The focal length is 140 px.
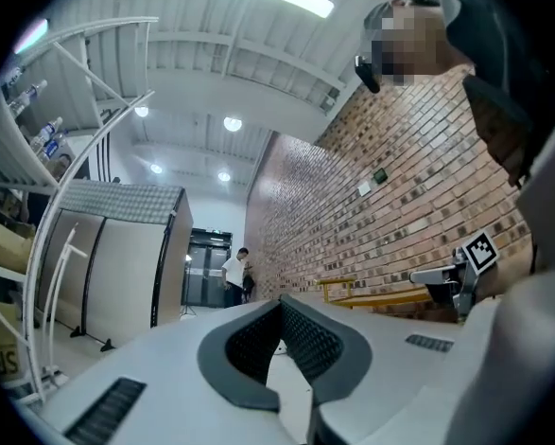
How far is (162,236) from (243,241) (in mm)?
4943

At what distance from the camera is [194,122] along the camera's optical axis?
3.99m

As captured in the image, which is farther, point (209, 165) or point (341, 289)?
point (209, 165)

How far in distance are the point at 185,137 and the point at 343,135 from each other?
5.76 meters

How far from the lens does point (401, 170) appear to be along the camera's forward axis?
0.71 m

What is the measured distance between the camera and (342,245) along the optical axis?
1124mm

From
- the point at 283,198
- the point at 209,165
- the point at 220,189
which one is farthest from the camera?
the point at 220,189

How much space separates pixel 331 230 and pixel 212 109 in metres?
1.88

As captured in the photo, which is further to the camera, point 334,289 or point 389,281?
point 334,289

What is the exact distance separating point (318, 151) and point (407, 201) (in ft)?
4.22

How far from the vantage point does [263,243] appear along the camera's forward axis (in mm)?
3266

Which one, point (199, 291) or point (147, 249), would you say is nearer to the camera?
point (147, 249)

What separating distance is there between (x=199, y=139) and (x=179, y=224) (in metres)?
4.88

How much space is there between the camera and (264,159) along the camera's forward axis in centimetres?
474.5

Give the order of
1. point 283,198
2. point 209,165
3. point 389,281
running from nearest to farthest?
point 389,281
point 283,198
point 209,165

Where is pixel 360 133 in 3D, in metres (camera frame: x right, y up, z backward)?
(0.729, 0.795, -1.044)

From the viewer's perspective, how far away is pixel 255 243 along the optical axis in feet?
13.07

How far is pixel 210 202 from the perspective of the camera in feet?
20.37

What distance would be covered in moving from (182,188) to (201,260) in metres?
4.50

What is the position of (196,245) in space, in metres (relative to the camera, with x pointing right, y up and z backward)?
(-3.258, -0.913, -5.243)

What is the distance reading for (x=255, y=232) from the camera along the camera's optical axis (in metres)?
4.19

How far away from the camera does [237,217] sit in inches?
252.86

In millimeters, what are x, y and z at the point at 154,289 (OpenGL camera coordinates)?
(-1090, -581, -962)
